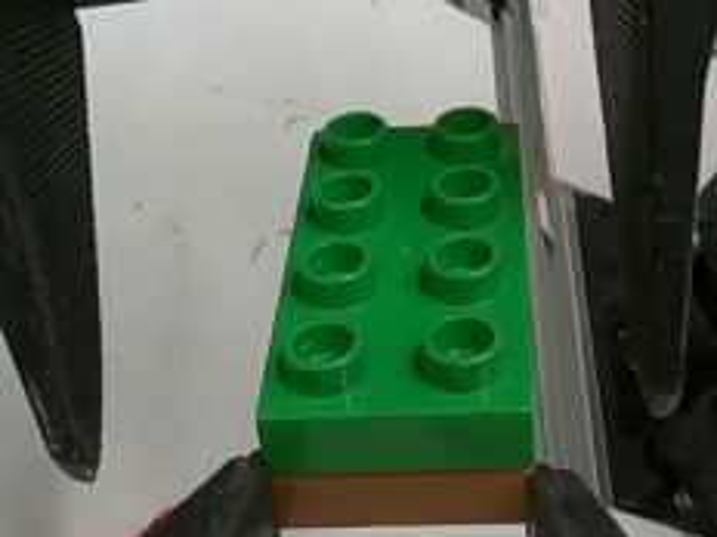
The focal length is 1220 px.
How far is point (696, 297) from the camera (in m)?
0.579
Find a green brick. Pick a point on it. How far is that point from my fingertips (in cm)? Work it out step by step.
Where the fingertips would meet: at (402, 493), depth ≈ 14.9 cm
Green brick: at (397, 368), depth ≈ 14.1 cm
Forward = object depth - fingertip depth = 14.1 - 14.9 = -0.8 cm
Right of the fingertips ≈ 0.0 cm
Down from the fingertips ≈ -1.5 cm
Straight-line distance = sqrt(forward^2 + right^2 + down^2) = sqrt((-0.8)^2 + 0.0^2 + (-1.5)^2) = 1.7 cm
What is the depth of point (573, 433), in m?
0.589
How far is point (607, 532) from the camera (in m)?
0.118
